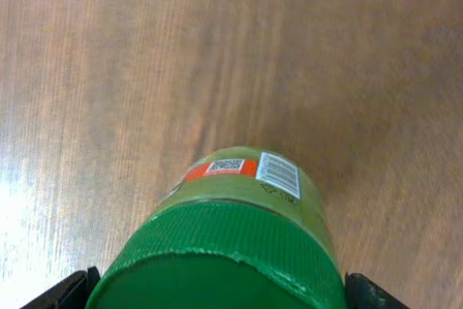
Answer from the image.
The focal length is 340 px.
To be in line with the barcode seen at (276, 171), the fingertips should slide 22 mm right.
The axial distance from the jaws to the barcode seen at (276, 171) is 35 mm.
